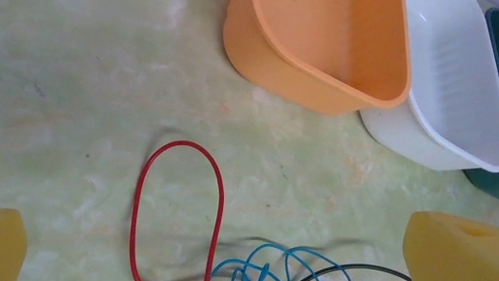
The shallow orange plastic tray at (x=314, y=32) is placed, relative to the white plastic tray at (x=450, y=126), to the left in this shot.
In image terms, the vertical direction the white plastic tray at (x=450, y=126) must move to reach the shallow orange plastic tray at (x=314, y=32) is up.
